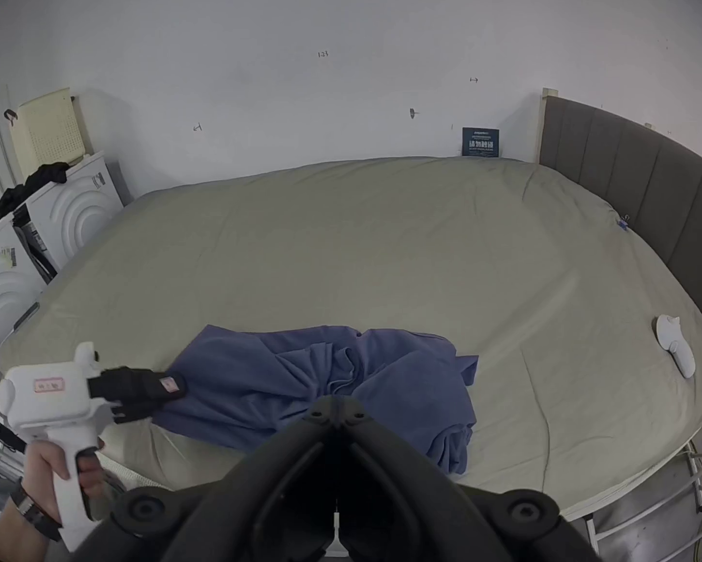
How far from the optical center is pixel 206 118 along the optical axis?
102.0 centimetres

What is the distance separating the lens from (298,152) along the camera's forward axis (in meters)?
1.132

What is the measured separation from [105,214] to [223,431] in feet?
4.903

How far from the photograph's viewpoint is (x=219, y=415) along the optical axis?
269mm

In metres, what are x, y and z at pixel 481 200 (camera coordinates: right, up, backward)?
(0.359, 0.218, -0.679)

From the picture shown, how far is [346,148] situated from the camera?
1.113 metres

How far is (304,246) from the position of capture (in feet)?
1.923

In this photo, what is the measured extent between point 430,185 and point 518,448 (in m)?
0.723

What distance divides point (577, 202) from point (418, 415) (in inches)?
31.69

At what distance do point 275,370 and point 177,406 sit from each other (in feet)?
0.439

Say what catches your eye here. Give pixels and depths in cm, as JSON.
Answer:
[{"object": "blue shirt", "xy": [320, 388], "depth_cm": 29.5}]

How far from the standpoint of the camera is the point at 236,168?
46.50 inches

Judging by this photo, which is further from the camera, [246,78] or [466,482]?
[246,78]

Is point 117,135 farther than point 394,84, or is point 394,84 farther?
point 117,135

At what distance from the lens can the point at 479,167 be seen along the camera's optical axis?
901mm

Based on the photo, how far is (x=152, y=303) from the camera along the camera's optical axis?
49.0cm

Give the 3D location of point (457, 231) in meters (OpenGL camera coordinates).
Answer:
(0.234, 0.107, -0.571)

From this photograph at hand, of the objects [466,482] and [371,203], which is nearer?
[466,482]
